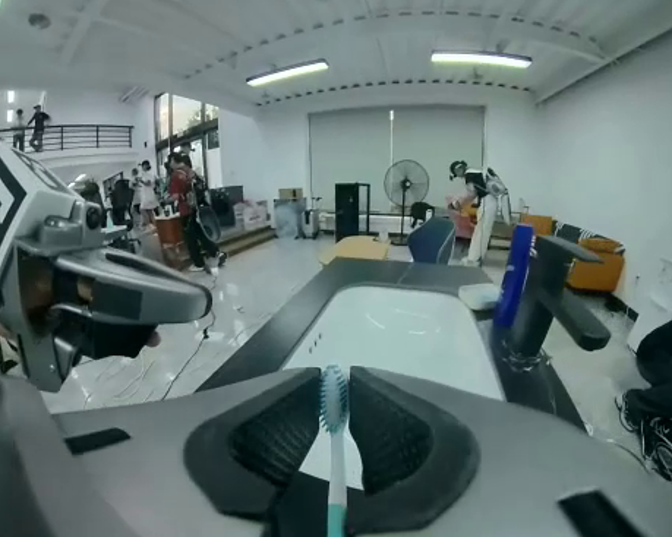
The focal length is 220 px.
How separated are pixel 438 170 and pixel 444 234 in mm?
3288

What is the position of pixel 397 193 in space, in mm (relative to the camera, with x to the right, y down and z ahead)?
(1080, -1309, 3668)

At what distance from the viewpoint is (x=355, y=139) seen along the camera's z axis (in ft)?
12.886

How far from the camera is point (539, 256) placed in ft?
0.765

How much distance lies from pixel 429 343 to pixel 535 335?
6.66 inches

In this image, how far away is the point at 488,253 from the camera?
3085 mm

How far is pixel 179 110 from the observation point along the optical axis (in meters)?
4.756

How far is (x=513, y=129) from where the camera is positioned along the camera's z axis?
2806mm

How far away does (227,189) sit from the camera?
421.8 centimetres

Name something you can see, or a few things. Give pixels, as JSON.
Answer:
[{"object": "black faucet", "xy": [548, 297]}, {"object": "toothbrush", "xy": [334, 473]}]

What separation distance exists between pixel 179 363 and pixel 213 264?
178.1 centimetres

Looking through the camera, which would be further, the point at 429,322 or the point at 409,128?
the point at 409,128

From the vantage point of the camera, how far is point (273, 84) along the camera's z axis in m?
3.113

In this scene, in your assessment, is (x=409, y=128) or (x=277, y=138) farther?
(x=277, y=138)

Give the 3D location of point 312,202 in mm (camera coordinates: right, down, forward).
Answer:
(-505, -1410, 4585)

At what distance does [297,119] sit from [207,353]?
179.86 inches

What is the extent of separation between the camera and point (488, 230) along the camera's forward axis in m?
2.419

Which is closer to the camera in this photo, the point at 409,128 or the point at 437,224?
the point at 437,224
